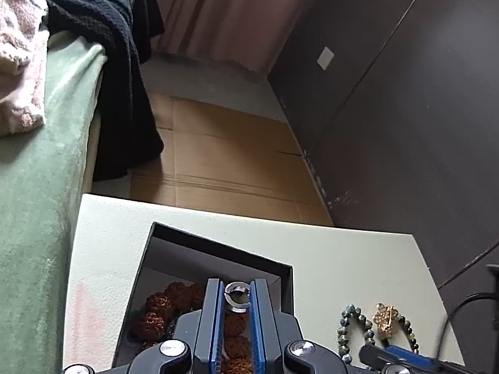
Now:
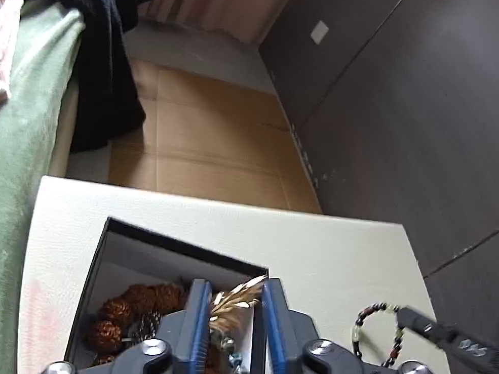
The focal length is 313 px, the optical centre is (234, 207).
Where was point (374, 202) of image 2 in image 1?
[386, 219]
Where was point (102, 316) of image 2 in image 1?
[146, 309]
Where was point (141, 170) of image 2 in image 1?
[161, 197]
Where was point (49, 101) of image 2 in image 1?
[82, 128]
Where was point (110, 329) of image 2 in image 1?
[154, 319]
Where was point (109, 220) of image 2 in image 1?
[155, 225]
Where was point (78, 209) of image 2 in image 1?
[119, 221]
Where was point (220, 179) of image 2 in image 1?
[237, 205]
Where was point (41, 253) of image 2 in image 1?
[86, 259]
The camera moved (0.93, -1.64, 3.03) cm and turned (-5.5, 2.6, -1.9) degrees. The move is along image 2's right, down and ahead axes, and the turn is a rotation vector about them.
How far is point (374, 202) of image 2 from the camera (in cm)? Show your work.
Match in image 1: (386, 219)
Lens distortion: too large to triangulate
Depth by eye: about 85.2 cm
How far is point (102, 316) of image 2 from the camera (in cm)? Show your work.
Match in image 1: (146, 309)
Lens distortion: too large to triangulate
Depth by eye: about 15.6 cm
